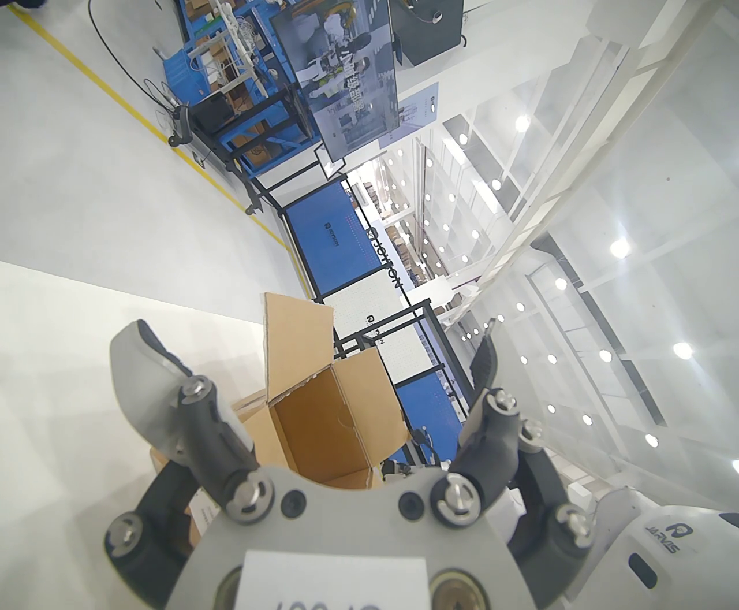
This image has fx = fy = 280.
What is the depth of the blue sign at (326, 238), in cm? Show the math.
Actual span: about 85.8 cm
Edge pixels: (301, 250), (359, 223)
Span in the image = sqrt((359 - 301)^2 + (250 - 223)^2) = 64 px
Depth = focal length * actual span / span in the image = 280 * 85.8 / 64 = 375.4 cm
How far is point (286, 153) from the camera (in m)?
3.02
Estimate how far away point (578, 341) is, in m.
5.16
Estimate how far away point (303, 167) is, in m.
3.37
